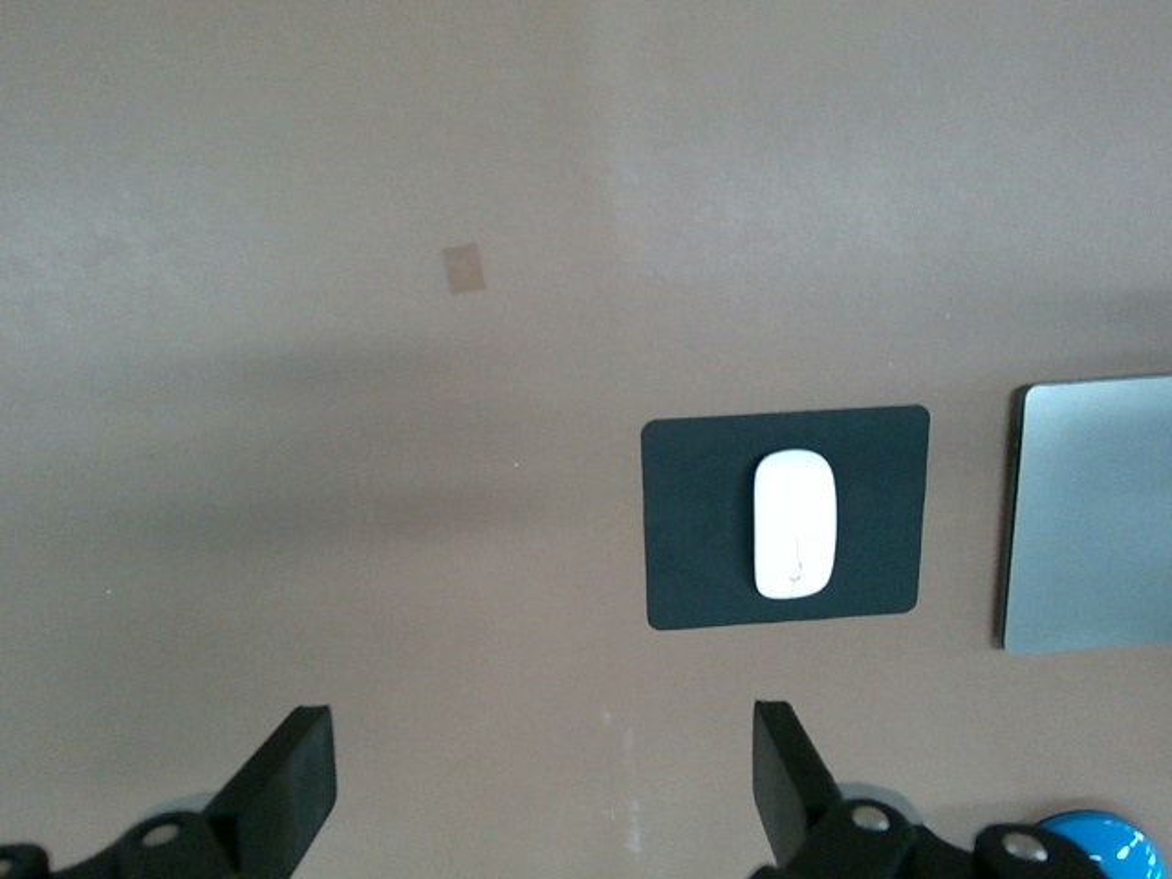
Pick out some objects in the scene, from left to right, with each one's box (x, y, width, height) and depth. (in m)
- black mouse pad: [641, 407, 287, 223], 0.506 m
- white computer mouse: [754, 449, 83, 150], 0.499 m
- silver laptop: [1004, 375, 168, 279], 0.531 m

